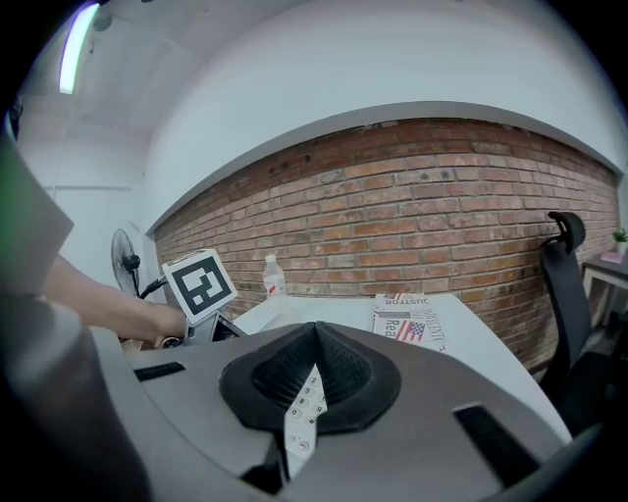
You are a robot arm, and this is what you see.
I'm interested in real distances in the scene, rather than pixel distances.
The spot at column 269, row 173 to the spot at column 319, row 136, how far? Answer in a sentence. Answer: Measured point to point, the spot at column 269, row 173 and the spot at column 319, row 136 are 0.296 m apart.
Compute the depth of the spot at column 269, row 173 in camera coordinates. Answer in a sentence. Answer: The camera sees the spot at column 269, row 173 at a depth of 0.676 m.
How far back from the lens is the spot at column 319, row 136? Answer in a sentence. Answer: The spot at column 319, row 136 appears at a camera distance of 0.564 m.
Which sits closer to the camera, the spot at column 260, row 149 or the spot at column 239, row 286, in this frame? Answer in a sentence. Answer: Of the spot at column 260, row 149 and the spot at column 239, row 286, the camera is closer to the spot at column 260, row 149.
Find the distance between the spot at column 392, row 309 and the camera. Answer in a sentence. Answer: The depth of the spot at column 392, row 309 is 0.397 m.
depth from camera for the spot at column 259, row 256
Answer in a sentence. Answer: Measured from the camera, the spot at column 259, row 256 is 0.753 m away.
